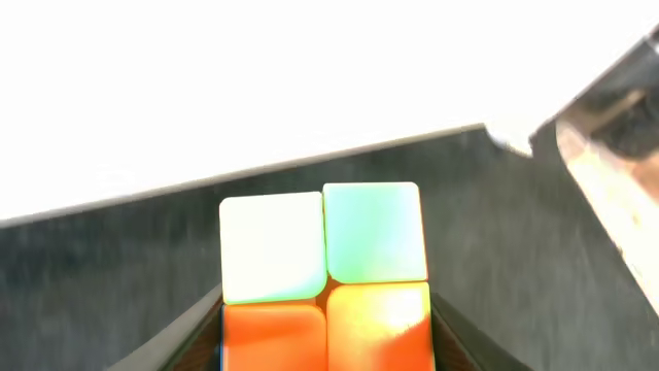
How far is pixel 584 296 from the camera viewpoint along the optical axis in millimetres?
288

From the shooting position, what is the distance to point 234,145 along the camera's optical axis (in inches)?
9.08

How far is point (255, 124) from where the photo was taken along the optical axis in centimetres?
23.9

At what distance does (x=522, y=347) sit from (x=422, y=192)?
0.150 m

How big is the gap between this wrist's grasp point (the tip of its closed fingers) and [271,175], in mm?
231

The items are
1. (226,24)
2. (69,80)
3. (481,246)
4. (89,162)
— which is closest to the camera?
(89,162)

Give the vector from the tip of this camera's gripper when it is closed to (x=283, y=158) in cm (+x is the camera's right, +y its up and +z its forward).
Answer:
(-3.1, 5.2, 13.2)

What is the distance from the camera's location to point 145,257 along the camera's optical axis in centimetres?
28.3

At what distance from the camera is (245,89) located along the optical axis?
251 mm

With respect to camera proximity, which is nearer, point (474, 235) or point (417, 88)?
point (417, 88)

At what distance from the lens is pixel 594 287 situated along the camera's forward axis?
0.959ft

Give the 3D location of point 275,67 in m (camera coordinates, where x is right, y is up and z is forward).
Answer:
(-0.041, 0.095, 0.263)

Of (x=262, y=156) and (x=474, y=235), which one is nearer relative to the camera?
(x=262, y=156)

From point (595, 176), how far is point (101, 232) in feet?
1.552

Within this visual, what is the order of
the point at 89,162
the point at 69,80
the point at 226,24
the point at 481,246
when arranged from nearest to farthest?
1. the point at 89,162
2. the point at 69,80
3. the point at 226,24
4. the point at 481,246

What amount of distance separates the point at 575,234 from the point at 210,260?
0.331 meters

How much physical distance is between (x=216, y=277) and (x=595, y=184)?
0.373 metres

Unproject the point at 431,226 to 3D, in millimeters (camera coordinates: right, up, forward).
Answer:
(95, -34, 307)

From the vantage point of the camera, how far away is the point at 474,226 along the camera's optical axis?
310 mm

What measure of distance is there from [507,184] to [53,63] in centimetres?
39.9

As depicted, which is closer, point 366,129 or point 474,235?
point 366,129

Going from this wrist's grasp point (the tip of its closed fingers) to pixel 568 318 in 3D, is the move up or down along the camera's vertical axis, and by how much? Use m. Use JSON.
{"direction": "down", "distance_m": 0.078}

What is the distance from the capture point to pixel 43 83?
0.785 ft

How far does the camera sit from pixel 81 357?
0.250 metres

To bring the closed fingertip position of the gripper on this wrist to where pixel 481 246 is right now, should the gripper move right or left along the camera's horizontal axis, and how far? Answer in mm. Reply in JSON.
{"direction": "right", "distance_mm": 138}

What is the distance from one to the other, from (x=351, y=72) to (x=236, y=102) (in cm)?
9.3

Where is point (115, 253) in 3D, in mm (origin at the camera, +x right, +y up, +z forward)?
(-179, -54, 283)
